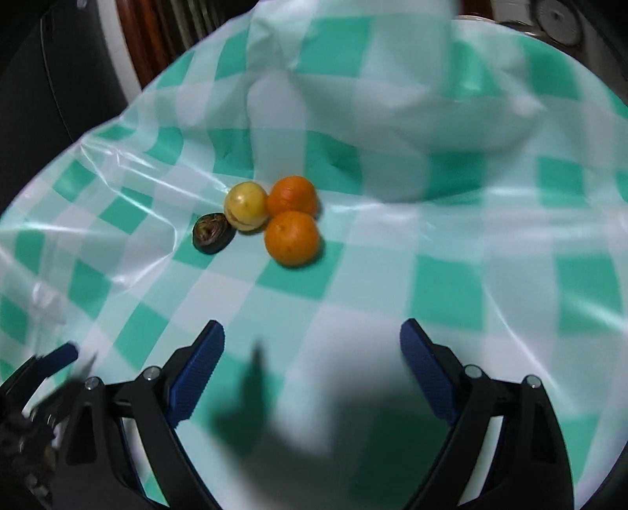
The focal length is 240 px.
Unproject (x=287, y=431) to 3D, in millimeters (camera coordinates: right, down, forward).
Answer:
(-14, 93, 104)

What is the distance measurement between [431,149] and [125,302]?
30.8 centimetres

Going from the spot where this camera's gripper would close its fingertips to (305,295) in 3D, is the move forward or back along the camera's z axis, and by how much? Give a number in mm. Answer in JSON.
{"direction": "forward", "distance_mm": 37}

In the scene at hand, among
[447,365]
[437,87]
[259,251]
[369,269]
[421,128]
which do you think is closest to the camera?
[447,365]

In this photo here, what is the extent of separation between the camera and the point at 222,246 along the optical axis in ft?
0.710

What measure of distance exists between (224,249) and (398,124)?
18.1 centimetres

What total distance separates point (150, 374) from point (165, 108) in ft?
1.007

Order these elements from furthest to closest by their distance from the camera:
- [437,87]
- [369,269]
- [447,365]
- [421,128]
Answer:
1. [369,269]
2. [421,128]
3. [437,87]
4. [447,365]

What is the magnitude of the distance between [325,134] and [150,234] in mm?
205

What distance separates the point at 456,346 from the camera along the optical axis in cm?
11.8

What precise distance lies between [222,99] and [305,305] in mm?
208

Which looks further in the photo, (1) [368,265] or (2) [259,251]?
(2) [259,251]

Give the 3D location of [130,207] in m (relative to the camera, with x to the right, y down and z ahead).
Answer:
(-0.209, -0.058, 0.214)

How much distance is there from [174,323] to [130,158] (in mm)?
225

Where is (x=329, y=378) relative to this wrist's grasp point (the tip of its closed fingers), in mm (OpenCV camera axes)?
(8, 31, -7)

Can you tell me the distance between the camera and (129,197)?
0.710 ft

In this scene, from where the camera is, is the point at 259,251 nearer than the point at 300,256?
No

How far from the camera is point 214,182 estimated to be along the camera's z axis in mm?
243

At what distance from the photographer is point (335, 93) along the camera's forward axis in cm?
14.4

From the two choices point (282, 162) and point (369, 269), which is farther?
point (282, 162)

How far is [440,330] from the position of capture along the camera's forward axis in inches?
5.04

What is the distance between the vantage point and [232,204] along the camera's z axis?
7.98 inches

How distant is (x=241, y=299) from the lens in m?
0.173

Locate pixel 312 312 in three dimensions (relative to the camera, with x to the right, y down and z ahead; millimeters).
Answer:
(-1, 36, 156)

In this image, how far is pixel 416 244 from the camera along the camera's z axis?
6.94 inches

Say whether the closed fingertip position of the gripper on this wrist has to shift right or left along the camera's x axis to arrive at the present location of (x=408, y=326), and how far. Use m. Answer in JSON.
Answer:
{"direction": "right", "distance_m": 0.043}

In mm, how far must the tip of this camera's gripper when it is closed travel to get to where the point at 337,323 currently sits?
23
